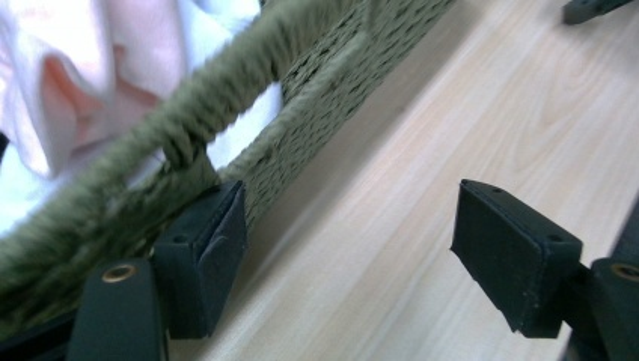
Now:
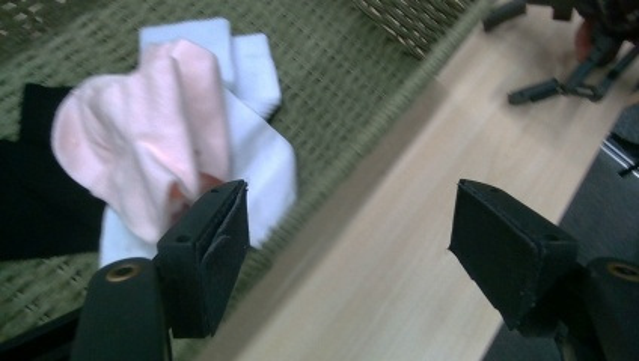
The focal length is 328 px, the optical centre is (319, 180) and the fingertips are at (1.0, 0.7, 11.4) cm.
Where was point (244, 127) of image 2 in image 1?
[209, 44]
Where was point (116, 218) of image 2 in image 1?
[15, 153]
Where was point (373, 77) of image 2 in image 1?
out of view
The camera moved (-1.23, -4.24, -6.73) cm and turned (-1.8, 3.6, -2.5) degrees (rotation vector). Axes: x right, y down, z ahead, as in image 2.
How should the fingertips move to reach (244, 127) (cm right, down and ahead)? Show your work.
In image 1: (209, 44)
Lens distortion: small
With the camera's turn undone = (209, 44) rotated by (1.8, -3.6, 2.5) degrees = (190, 23)
Shift in y = 23 − 127 = -104 px
Pixels from centre = 23 − 180 = -157 px
Depth = (focal length × move down − pixels from centre × move ahead) / shift = (328 × (-4.24) − (-157) × (-6.73)) / (-104) = (-1390.72 − 1056.61) / (-104) = -2447.33 / (-104) = 23.5 cm
Right of the camera = (x − centre x) × depth / focal length = (244 − 319) × 23.5 / 328 = -5.4 cm
Down from the camera = (y − centre y) × depth / focal length = (127 − 180) × 23.5 / 328 = -3.8 cm
Offset = (right, down, depth) − fingertips = (-5.4, -3.8, 23.5) − (1.0, 0.7, 11.4) = (-6.4, -4.5, 12.1) cm
Between the fingers? no
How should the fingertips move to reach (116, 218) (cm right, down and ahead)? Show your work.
In image 1: (15, 153)
Lens distortion: small
With the camera's turn undone = (15, 153) rotated by (1.8, -3.6, 2.5) degrees = (-25, 126)
Shift in x = -25 − 116 = -141 px
Pixels from centre = -25 − 319 = -344 px
Depth = (focal length × move right − pixels from centre × move ahead) / shift = (328 × (-1.23) − (-344) × (-6.73)) / (-141) = (-403.44 − 2315.12) / (-141) = -2718.56 / (-141) = 19.3 cm
Right of the camera ≈ -12.1 cm
Down from the camera ≈ 2.3 cm
Offset = (right, down, depth) − fingertips = (-12.1, 2.3, 19.3) − (1.0, 0.7, 11.4) = (-13.1, 1.6, 7.9) cm
Between the fingers? no
